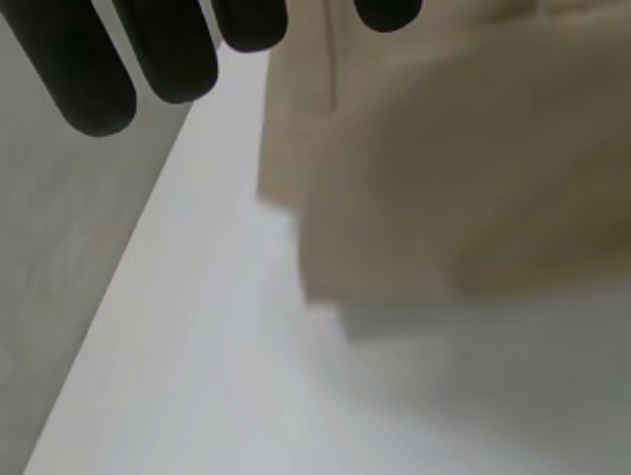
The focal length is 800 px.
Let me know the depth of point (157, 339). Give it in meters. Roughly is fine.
0.47 m.

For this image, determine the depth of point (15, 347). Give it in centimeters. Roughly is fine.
54 cm.

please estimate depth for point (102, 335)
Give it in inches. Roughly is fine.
21 in.

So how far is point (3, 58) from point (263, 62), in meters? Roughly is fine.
0.18 m.

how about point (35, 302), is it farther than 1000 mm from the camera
Nope.

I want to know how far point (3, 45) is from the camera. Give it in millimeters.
539 mm.

